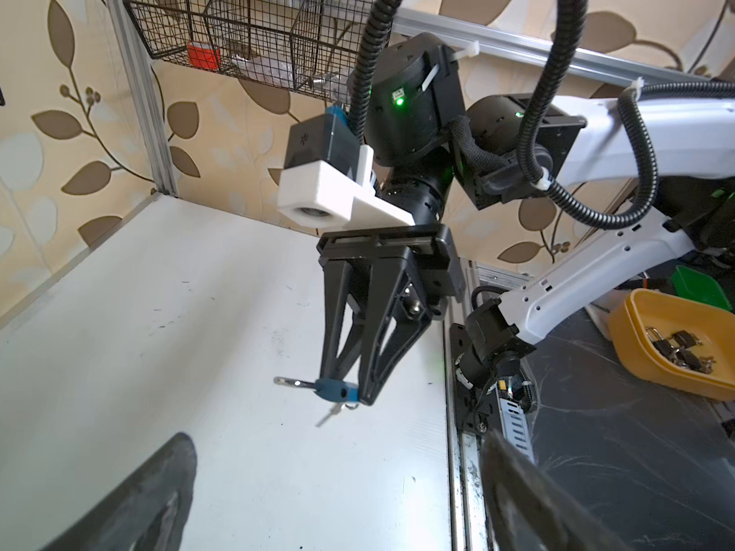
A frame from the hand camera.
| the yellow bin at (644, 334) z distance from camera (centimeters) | 60 |
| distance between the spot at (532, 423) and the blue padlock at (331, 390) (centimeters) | 48 |
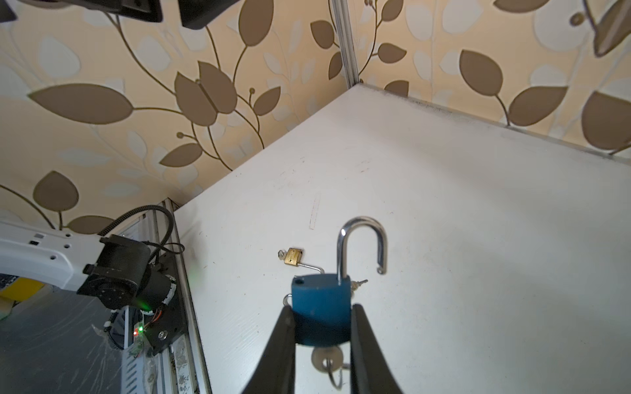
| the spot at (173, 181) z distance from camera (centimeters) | 65 |
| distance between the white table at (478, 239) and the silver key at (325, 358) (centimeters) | 35 |
